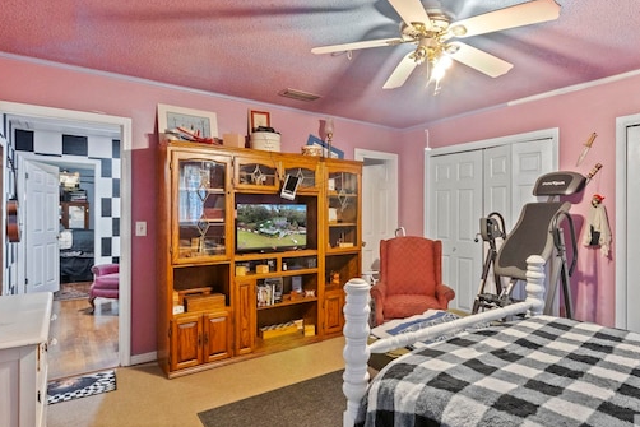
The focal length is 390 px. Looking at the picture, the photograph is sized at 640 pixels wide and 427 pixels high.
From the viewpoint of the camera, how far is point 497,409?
971 mm

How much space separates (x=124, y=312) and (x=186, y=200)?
1.07 metres

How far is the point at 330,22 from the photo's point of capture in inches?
89.7

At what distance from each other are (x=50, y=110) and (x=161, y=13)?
4.66 feet

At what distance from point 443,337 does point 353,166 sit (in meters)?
2.62

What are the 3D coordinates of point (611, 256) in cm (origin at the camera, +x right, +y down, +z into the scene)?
(240, 36, 299)

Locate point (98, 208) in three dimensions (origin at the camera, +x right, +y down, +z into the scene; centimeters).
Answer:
(-359, -7, 672)

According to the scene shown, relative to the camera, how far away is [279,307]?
13.2ft

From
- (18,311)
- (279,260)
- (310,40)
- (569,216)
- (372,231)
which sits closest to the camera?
(18,311)

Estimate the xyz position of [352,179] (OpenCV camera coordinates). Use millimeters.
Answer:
(359, -364, 4147)

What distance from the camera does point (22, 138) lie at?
5.79 meters

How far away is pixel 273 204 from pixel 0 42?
2174 millimetres

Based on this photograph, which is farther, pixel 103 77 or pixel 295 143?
pixel 295 143

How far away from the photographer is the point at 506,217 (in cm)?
375

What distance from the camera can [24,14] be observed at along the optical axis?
235 cm

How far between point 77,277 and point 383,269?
598cm

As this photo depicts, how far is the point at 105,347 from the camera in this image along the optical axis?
385 cm

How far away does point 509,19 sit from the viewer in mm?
1686

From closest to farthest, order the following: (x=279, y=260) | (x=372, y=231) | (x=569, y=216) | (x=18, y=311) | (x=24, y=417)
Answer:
(x=24, y=417) → (x=18, y=311) → (x=569, y=216) → (x=279, y=260) → (x=372, y=231)

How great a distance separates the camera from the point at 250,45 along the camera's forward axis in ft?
8.63

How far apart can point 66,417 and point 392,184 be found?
3.89 meters

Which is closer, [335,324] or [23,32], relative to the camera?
[23,32]

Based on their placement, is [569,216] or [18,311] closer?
[18,311]
